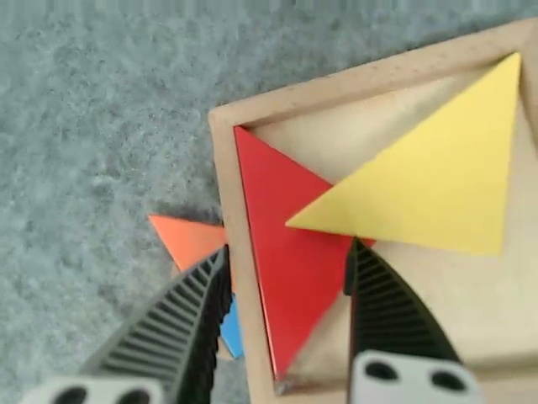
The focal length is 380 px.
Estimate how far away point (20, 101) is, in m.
0.195
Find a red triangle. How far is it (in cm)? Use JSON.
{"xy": [286, 269], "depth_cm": 14.7}
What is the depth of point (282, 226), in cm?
14.8
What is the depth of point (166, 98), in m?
0.175
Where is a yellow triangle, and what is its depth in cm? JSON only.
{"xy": [437, 186], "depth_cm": 13.7}
